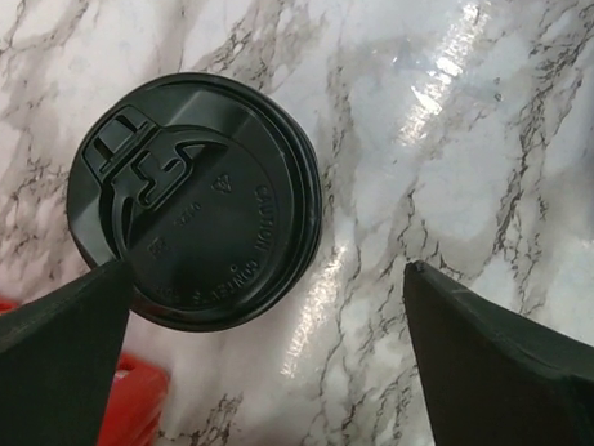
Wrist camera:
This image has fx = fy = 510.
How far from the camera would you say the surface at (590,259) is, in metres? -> 0.250 metres
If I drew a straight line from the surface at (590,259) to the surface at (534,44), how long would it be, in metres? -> 0.110 metres
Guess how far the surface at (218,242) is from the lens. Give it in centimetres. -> 16.5 centimetres
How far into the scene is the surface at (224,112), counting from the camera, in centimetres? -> 16.1 centimetres
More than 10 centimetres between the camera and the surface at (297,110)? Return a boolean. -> True
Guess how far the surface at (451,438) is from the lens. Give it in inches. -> 4.3 inches
